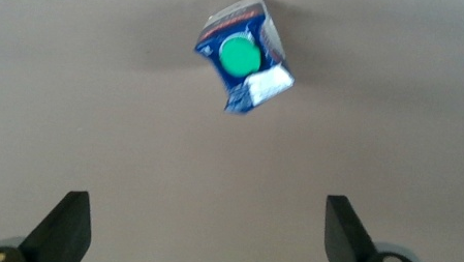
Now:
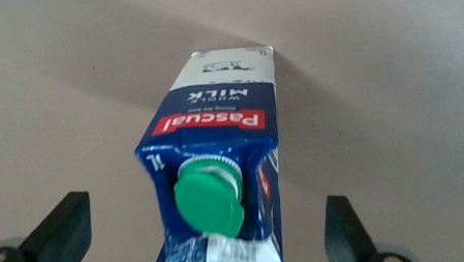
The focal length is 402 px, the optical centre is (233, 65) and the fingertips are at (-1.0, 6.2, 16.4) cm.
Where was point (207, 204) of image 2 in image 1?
[240, 56]
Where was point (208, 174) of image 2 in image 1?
[235, 41]
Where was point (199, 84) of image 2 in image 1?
[218, 20]
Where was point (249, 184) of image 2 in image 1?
[258, 40]
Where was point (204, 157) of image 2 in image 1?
[231, 37]
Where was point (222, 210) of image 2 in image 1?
[248, 56]
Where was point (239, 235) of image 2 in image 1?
[260, 68]
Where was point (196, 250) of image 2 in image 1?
[244, 88]
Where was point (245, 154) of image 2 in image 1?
[251, 28]
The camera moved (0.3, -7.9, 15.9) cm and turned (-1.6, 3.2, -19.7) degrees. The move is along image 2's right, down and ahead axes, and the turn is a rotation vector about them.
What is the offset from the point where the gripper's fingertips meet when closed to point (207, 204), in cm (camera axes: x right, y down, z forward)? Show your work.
Match in image 1: (240, 56)
Lens distortion: small
Corrected for the turn = (240, 56) rotated by (1.6, -3.2, 19.7) degrees = (223, 44)
Parallax in y = 44 - 204 = -160 px
Pixels from centre = 44 - 65 = -21 px
Depth = (focal length · move down - pixels from centre · move ahead) / parallax = (402 · (-7.9) - (-21) · 15.9) / (-160) = (-3175.8 - (-333.9)) / (-160) = -2841.9 / (-160) = 17.8 cm
Right of the camera = (x - centre x) · depth / focal length = (207 - 233) · 17.8 / 402 = -1.2 cm
Down from the camera = (y - centre y) · depth / focal length = (204 - 65) · 17.8 / 402 = 6.2 cm
From the fingertips = (right, down, depth) - fingertips = (-1.2, 6.2, 17.8) - (-1.0, 6.2, 16.4) = (-0.2, 0.0, 1.4) cm
If I closed now, would that point be between the fingertips? maybe
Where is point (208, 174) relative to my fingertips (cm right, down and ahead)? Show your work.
Match in image 1: (235, 41)
Lens distortion: small
Corrected for the turn = (235, 41) rotated by (1.6, -3.2, 19.7) degrees = (223, 28)
Parallax in y = 28 - 174 = -146 px
Pixels from centre = 28 - 65 = -37 px
Depth = (focal length · move down - pixels from centre · move ahead) / parallax = (402 · (-7.9) - (-37) · 15.9) / (-146) = (-3175.8 - (-588.3)) / (-146) = -2587.5 / (-146) = 17.7 cm
Right of the camera = (x - centre x) · depth / focal length = (208 - 233) · 17.7 / 402 = -1.1 cm
Down from the camera = (y - centre y) · depth / focal length = (174 - 65) · 17.7 / 402 = 4.8 cm
From the fingertips = (right, down, depth) - fingertips = (-1.1, 4.8, 17.7) - (-1.0, 6.2, 16.4) = (-0.1, -1.4, 1.3) cm
If I closed now, would that point be between the fingertips? maybe
